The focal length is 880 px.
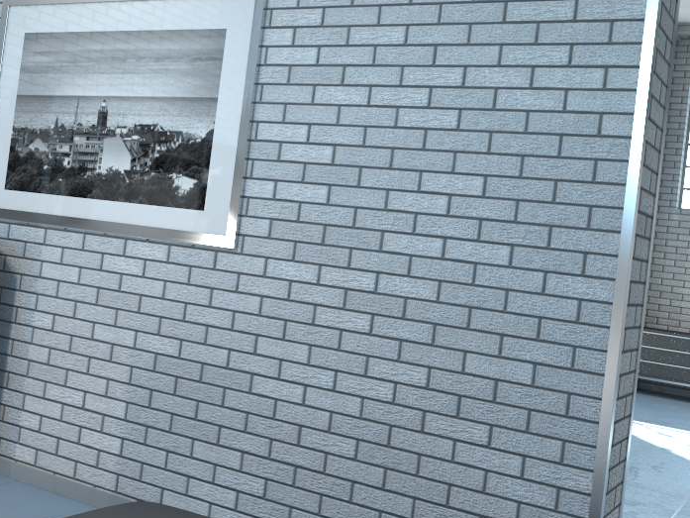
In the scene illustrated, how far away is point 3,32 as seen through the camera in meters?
4.05

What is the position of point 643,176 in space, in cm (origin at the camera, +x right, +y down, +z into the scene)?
(92, -25, 266)

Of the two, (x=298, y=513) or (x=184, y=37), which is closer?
(x=298, y=513)

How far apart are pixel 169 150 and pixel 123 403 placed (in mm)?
1032

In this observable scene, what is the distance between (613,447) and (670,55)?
1.27 metres

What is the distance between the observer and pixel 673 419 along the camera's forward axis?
7635 millimetres

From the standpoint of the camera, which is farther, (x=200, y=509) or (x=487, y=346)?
(x=200, y=509)

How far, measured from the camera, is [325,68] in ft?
10.4

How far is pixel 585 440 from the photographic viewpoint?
2632 millimetres

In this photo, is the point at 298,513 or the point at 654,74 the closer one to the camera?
the point at 654,74

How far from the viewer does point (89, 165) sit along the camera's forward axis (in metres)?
3.73

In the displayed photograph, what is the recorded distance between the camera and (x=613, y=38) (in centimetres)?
264

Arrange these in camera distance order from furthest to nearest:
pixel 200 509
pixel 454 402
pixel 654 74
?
pixel 200 509 → pixel 454 402 → pixel 654 74

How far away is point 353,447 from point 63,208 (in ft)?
5.51

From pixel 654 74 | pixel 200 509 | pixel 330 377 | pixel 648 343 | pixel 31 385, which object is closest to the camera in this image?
pixel 654 74

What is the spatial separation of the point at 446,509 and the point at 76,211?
1992mm

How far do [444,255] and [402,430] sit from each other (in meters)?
0.60

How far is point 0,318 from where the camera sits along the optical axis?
398 cm

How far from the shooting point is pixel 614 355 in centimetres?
259

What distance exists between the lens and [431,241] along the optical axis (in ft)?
9.59

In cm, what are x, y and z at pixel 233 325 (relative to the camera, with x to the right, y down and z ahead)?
(-42, 25, 332)

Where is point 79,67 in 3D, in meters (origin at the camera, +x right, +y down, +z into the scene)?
(-1.14, -0.82, 3.79)

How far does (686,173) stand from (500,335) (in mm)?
7683
